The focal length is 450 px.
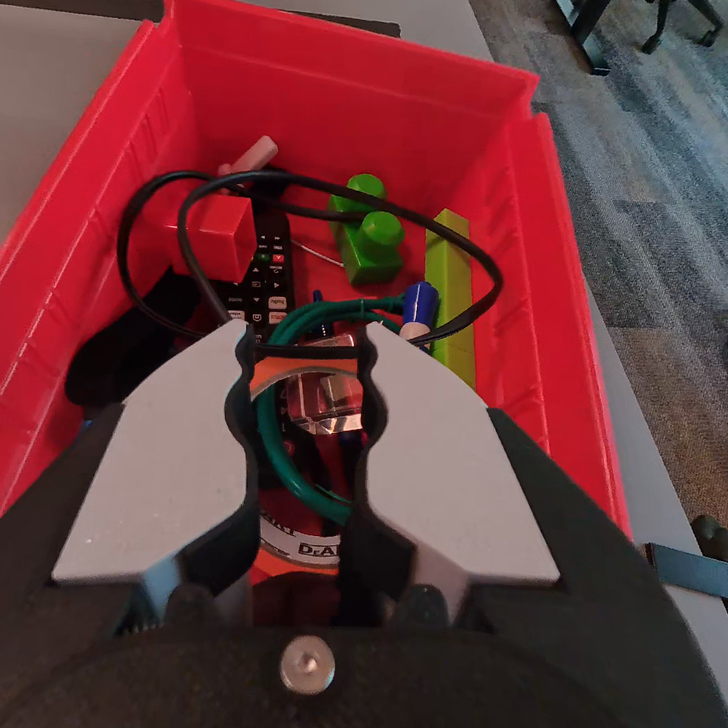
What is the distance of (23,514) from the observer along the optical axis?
65 millimetres

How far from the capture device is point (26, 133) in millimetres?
286

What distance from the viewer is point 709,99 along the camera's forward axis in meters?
2.091

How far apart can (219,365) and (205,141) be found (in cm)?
25.6

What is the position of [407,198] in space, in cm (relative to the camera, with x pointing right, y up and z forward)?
(2.9, 12.0, 33.1)

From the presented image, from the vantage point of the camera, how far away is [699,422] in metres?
1.271

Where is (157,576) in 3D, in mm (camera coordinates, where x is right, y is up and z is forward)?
(-29, -30, 60)

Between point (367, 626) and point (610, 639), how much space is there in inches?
5.58

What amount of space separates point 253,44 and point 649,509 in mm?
347

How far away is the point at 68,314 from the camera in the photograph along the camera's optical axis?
17.3 centimetres

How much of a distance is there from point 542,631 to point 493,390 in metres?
0.173

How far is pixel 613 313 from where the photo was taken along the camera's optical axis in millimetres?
1377

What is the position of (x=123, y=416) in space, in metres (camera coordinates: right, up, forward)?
(-0.049, -0.010, 0.085)

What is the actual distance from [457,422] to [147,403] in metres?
0.064

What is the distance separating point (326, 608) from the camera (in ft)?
0.615

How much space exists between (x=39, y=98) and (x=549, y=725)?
43.3cm

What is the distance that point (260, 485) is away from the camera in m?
0.210

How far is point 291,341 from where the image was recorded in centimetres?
22.0
